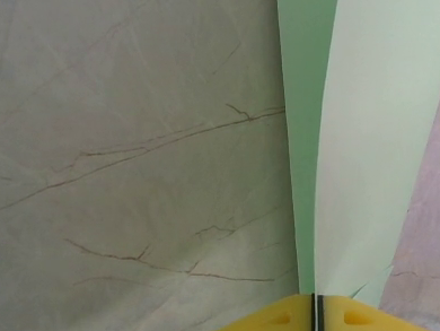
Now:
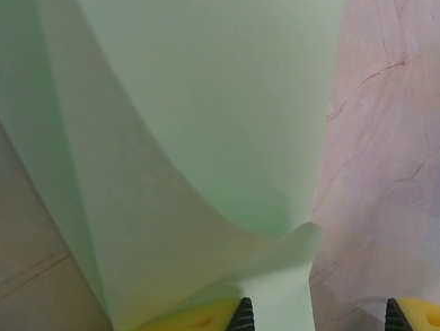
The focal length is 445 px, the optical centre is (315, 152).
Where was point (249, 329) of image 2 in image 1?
on the gripper
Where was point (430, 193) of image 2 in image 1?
out of view
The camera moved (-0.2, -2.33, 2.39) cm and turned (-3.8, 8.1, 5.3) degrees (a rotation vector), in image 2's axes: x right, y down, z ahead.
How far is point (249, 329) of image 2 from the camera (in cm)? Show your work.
Same point in image 1: it moves with the camera, so can't triangulate
Depth by eye ≈ 8.9 cm
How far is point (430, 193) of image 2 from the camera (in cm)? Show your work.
Same point in image 1: out of view, so can't triangulate
Depth by eye ≈ 20.2 cm
